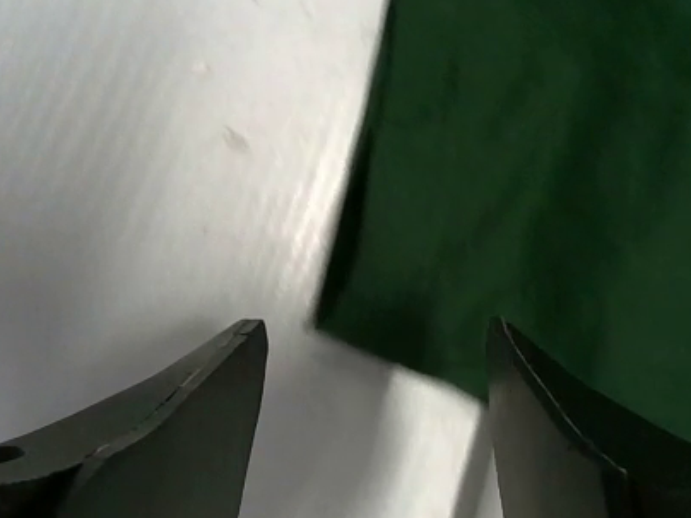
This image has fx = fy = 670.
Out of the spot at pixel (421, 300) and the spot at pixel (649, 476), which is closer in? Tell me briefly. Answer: The spot at pixel (649, 476), I think.
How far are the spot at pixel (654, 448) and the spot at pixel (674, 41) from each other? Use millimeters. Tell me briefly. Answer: About 156 millimetres.
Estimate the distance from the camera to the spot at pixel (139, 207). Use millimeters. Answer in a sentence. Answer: It's 175 millimetres away.
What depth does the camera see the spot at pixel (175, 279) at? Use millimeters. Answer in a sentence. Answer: It's about 177 millimetres away.
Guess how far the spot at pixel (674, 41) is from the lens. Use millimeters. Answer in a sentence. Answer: It's 190 millimetres away.
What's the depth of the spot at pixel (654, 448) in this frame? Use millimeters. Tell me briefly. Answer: About 76 millimetres.
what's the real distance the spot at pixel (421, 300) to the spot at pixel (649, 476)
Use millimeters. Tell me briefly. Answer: Around 121 millimetres.
